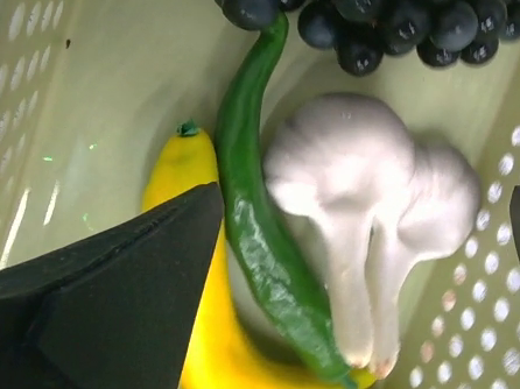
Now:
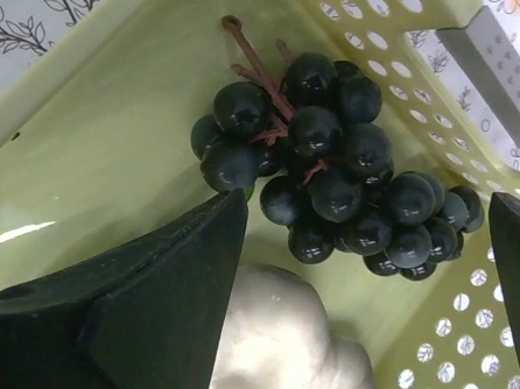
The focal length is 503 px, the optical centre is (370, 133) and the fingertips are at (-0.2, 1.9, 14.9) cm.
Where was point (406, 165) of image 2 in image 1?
out of view
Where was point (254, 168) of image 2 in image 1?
out of view
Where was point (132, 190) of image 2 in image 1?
[187, 61]
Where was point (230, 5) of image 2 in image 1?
out of view
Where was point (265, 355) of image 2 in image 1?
[358, 171]
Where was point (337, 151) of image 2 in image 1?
out of view
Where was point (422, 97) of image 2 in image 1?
out of view
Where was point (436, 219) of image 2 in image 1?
out of view
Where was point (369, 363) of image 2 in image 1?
[465, 158]
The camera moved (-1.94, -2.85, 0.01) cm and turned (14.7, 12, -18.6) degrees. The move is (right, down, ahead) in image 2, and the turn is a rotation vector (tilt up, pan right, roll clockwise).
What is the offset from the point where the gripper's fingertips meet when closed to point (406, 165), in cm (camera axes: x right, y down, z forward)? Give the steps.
In image 1: out of view, so can't triangulate
Estimated depth ≈ 23.6 cm
Right of the camera = (x - centre x) × depth / focal length = (406 - 370) × 23.6 / 503 = 1.7 cm
Down from the camera = (y - centre y) × depth / focal length = (165 - 133) × 23.6 / 503 = 1.5 cm
From the fingertips = (right, down, depth) - fingertips = (1.7, 1.5, 23.6) - (-0.2, 1.9, 14.9) = (1.9, -0.4, 8.7) cm
Between the fingers? no
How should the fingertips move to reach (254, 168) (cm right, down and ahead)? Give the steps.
In image 1: out of view, so can't triangulate
Estimated depth ≈ 16.7 cm
Right of the camera = (x - centre x) × depth / focal length = (254 - 370) × 16.7 / 503 = -3.9 cm
Down from the camera = (y - centre y) × depth / focal length = (168 - 133) × 16.7 / 503 = 1.2 cm
From the fingertips = (right, down, depth) - fingertips = (-3.9, 1.2, 16.7) - (-0.2, 1.9, 14.9) = (-3.7, -0.7, 1.8) cm
Between the fingers? no
